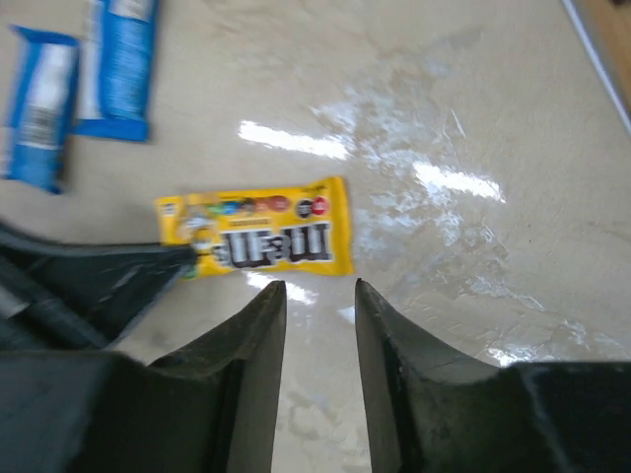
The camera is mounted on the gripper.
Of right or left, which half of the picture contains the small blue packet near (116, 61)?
left
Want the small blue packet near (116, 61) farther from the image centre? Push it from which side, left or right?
right
